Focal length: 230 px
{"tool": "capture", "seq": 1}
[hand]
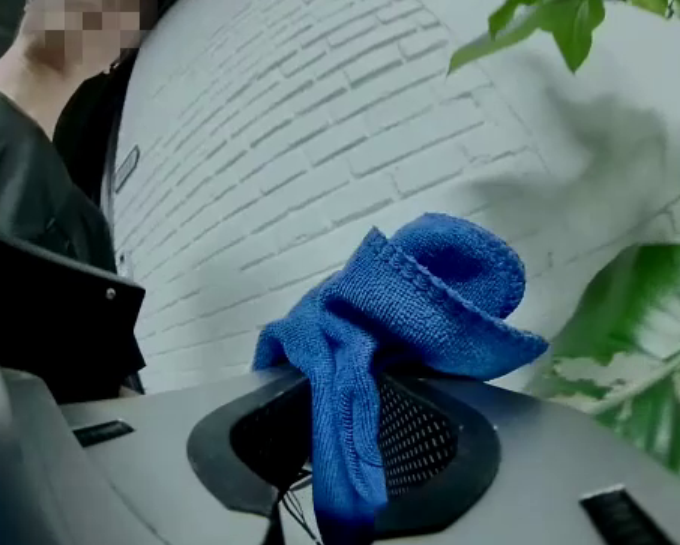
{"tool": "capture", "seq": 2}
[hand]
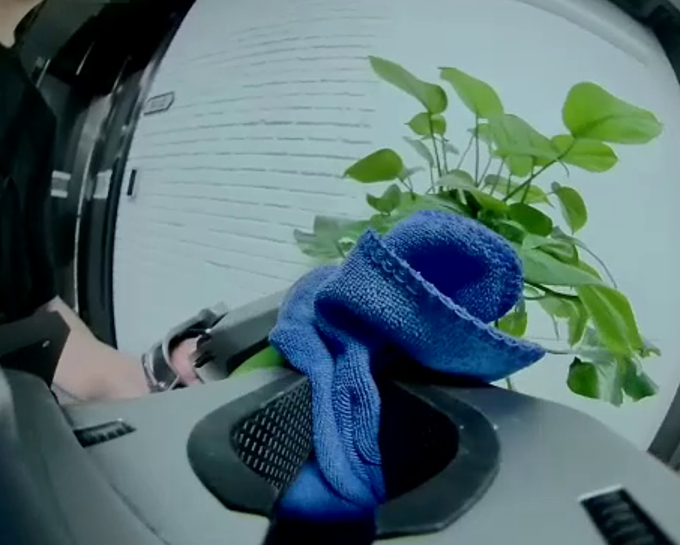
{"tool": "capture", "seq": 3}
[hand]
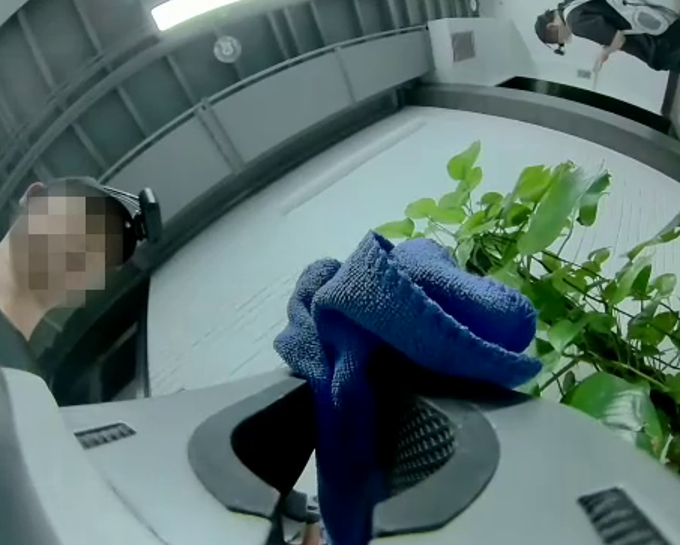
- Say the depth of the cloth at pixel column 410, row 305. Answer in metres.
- About 0.076 m
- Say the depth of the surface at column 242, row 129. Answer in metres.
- About 1.521 m
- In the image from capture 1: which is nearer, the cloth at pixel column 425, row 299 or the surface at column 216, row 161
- The cloth at pixel column 425, row 299
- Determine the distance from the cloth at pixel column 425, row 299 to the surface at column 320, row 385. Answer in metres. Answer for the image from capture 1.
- About 0.053 m
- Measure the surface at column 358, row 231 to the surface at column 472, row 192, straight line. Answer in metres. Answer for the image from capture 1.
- About 0.209 m
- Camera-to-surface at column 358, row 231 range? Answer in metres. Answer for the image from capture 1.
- About 0.402 m
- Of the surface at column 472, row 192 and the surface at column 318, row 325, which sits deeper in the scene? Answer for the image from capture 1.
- The surface at column 472, row 192
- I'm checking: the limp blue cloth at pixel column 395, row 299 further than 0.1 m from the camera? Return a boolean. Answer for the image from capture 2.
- False
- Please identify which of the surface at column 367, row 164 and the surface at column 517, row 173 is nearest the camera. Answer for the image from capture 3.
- The surface at column 517, row 173
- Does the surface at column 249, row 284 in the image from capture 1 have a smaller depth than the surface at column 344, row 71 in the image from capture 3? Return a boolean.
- True
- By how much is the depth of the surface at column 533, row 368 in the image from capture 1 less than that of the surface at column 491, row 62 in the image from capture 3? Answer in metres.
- 1.534 m
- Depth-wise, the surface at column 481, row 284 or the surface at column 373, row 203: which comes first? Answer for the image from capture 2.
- The surface at column 481, row 284
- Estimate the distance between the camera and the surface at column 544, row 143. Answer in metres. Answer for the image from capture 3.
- About 1.268 m
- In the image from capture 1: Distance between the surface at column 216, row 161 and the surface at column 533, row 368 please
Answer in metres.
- About 0.834 m
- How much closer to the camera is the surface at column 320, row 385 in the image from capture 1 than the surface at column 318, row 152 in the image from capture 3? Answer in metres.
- 2.145 m
